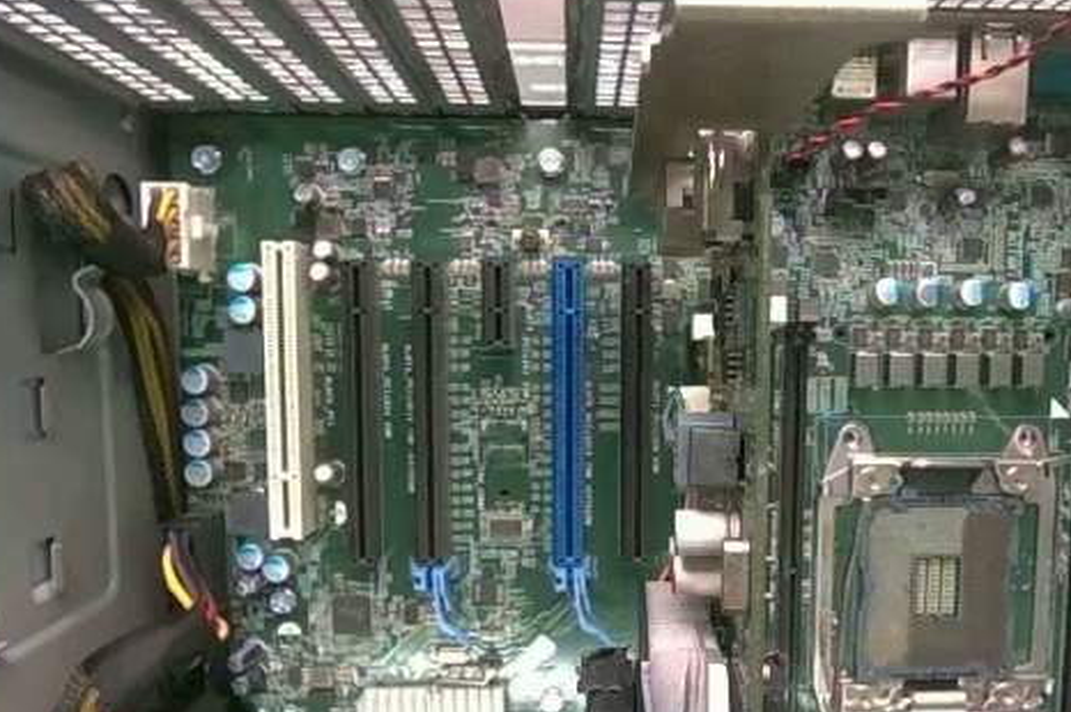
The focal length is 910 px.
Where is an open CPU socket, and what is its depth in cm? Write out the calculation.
Location: (931, 573)
Endpoints: (933, 705), (936, 457)
Size in the image = sqrt((936 - 933)^2 + (705 - 457)^2) = 248 px
True size: about 8.0 cm
Depth = focal length * true size / size in the image = 910 * 8.0 / 248 = 29.4 cm
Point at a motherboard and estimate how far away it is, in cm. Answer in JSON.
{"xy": [495, 481], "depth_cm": 27.7}
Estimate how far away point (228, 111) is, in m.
0.262
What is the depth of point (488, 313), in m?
0.263
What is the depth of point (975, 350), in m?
0.281
